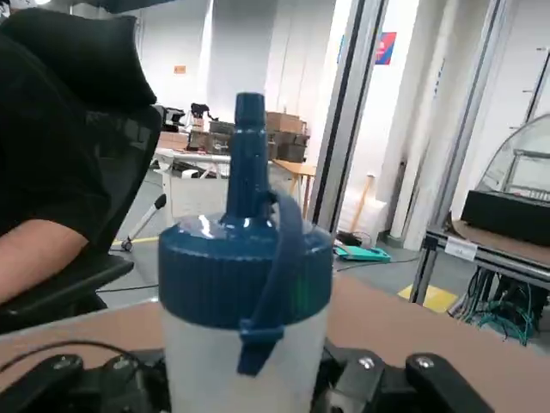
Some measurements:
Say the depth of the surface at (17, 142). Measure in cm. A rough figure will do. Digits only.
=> 52
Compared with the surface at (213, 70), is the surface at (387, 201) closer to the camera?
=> yes
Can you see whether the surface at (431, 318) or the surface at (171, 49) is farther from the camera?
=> surface at (171, 49)
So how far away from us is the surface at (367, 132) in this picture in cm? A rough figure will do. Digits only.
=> 335
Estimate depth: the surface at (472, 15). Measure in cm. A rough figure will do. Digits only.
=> 317
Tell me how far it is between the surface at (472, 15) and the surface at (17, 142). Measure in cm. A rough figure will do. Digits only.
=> 392
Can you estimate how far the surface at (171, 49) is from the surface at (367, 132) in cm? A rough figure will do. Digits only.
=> 437
